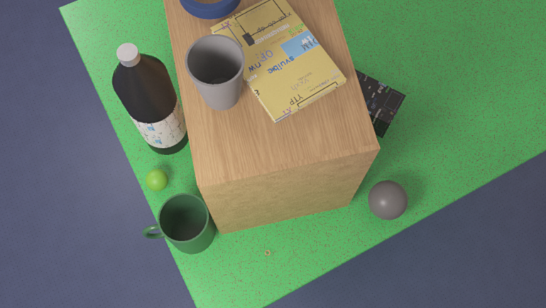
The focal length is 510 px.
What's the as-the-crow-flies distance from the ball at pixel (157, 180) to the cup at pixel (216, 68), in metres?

roughly 0.335 m

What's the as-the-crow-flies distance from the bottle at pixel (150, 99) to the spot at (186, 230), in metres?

roughly 0.280 m

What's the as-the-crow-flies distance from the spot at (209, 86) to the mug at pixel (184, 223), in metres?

roughly 0.418 m

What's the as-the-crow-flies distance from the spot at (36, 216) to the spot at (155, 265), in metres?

roughly 0.469 m

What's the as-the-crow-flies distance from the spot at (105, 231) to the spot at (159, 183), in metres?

roughly 0.995 m

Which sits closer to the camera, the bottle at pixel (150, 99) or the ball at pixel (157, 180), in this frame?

the bottle

